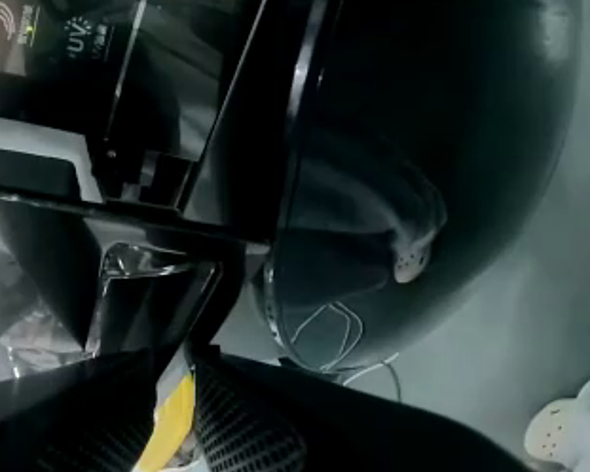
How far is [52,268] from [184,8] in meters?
0.105

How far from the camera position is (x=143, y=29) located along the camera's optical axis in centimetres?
7.2

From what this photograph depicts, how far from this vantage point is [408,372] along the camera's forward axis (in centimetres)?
71.0

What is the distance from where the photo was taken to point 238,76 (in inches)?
4.37

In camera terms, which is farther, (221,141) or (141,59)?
(221,141)

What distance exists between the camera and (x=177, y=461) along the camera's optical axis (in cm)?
50.7

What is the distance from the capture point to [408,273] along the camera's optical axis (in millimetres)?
467

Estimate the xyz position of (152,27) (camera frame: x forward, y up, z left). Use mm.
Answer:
(73, 71, 42)

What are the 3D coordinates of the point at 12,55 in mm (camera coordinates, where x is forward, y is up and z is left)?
(51, 61, 87)

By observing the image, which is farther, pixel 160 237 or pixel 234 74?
pixel 234 74

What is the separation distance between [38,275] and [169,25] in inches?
4.08

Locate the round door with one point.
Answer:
(425, 97)

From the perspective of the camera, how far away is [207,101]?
0.326 ft

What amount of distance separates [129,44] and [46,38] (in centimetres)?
2.9

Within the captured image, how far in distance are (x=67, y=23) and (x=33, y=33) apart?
0.041ft

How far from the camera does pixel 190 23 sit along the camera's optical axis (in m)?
0.079

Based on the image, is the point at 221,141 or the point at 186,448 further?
the point at 186,448

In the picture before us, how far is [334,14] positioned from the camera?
7.8 centimetres
